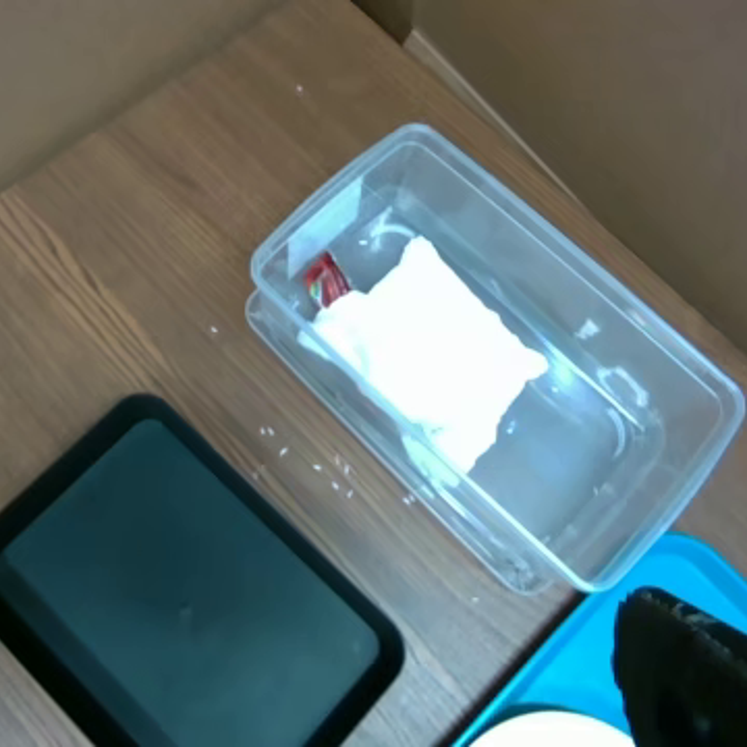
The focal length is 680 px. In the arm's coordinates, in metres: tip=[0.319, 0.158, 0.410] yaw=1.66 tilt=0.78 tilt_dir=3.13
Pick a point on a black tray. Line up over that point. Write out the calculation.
Black tray: pixel (167, 604)
Where the gripper would land: (235, 601)
Error right in the picture ≈ -0.049 m
Error up in the picture ≈ -0.003 m
Picture right, in the arm's axes = (cos(yaw), sin(yaw)) = (cos(1.66), sin(1.66)) = (-0.089, 0.996)
Picture up, in the arm's axes = (-sin(yaw), cos(yaw)) = (-0.996, -0.089)
Move = error right × picture right + error up × picture up = -0.049 × (-0.089, 0.996) + (-0.003) × (-0.996, -0.089) = (0.007, -0.049) m
Target = tip + move = (0.319, 0.158) + (0.007, -0.049) = (0.326, 0.109) m
Distance to move = √(0.007² + (-0.049)²) = 0.049 m
Already lined up (within 0.02 m)? 0.049 ≥ 0.02, so no
